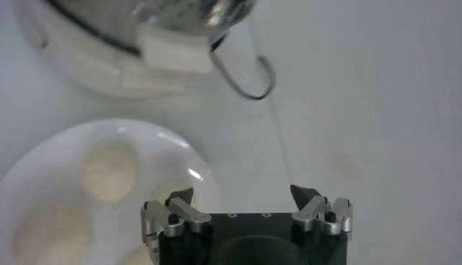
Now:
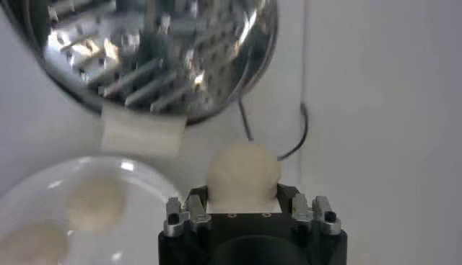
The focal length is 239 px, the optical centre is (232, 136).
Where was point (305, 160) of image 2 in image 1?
[276, 103]
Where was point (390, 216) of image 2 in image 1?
[344, 138]
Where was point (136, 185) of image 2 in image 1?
[144, 146]
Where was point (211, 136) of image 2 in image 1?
[196, 92]
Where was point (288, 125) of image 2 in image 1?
[254, 76]
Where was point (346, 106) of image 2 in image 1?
[291, 56]
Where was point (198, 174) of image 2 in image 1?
[195, 129]
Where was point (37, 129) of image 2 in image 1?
[10, 105]
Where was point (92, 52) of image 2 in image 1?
out of view
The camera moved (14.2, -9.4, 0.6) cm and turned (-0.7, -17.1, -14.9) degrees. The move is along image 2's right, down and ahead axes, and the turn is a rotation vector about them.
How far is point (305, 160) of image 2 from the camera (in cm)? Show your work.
Same point in image 1: (276, 103)
Lens distortion: small
Without the rotation = (276, 103) rotated by (0.7, 17.1, 14.9) degrees = (365, 120)
Shift in x = 365 − 305 = 60 px
Pixels from centre = 365 − 232 = 133 px
Depth = (focal length × move right − pixels from centre × move ahead) / shift = (239 × 14.2 − 133 × 0.6) / 60 = (3393.8 − 79.8) / 60 = 3314 / 60 = 55.2 cm
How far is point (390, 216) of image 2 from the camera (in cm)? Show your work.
Same point in image 1: (344, 138)
Lens distortion: small
Without the rotation = (344, 138) rotated by (0.7, 17.1, 14.9) degrees = (442, 181)
Shift in x = 442 − 390 = 52 px
Pixels from centre = 442 − 232 = 210 px
Depth = (focal length × move right − pixels from centre × move ahead) / shift = (239 × 14.2 − 210 × 0.6) / 52 = (3393.8 − 126) / 52 = 3267.8 / 52 = 62.8 cm
